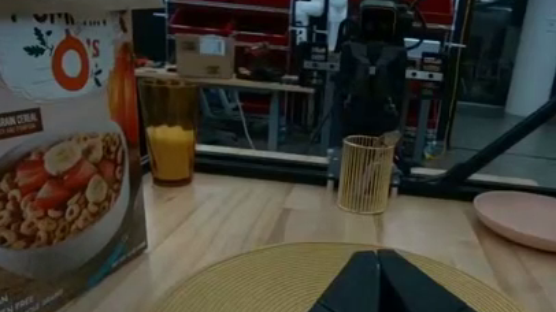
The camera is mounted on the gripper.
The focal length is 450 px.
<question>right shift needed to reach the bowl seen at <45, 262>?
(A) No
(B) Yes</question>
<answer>(A) No</answer>
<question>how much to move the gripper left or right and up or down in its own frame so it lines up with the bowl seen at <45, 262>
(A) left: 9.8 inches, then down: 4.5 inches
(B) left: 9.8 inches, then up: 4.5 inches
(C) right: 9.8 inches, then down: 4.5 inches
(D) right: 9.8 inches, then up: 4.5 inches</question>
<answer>(A) left: 9.8 inches, then down: 4.5 inches</answer>
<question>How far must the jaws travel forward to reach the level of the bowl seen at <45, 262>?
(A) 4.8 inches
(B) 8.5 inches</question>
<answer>(B) 8.5 inches</answer>
